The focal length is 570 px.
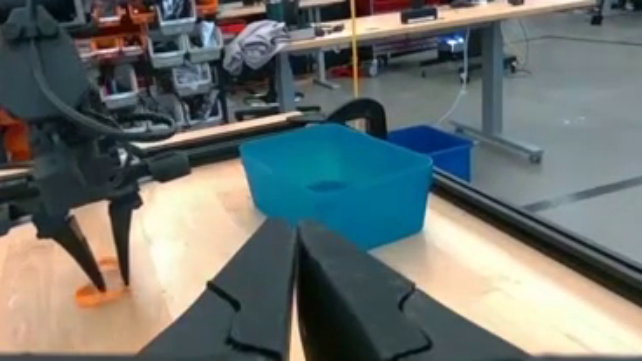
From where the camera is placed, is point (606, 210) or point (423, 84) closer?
point (606, 210)

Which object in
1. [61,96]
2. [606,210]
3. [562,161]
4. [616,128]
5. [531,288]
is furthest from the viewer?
[616,128]

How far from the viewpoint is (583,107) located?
375.0 centimetres

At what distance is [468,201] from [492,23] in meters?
2.620

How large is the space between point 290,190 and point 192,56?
6.043ft

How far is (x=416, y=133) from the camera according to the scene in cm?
278.4

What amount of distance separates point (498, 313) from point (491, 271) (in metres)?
0.056

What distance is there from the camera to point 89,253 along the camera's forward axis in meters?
0.459

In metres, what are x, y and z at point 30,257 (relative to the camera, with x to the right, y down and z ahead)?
(-0.291, 0.078, 0.532)

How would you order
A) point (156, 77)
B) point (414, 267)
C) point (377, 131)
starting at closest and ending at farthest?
point (414, 267)
point (377, 131)
point (156, 77)

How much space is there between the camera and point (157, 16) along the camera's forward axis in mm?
2172

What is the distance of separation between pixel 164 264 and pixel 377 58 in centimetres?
446.7

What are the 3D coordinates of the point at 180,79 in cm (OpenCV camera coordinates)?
(-57.8, -41.5, 223.7)

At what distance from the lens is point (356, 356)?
6.8 centimetres

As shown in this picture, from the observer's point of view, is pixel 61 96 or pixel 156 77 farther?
pixel 156 77

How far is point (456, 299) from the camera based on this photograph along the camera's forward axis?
437 mm

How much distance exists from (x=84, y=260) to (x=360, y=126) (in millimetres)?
494

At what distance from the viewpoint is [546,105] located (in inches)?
151.65

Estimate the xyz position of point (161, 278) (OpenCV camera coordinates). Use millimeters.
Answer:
(-141, 86, 485)

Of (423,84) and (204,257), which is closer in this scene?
(204,257)

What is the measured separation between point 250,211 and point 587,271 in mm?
312

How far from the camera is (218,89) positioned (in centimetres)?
230.9

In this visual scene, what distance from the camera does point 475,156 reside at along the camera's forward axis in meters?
3.119
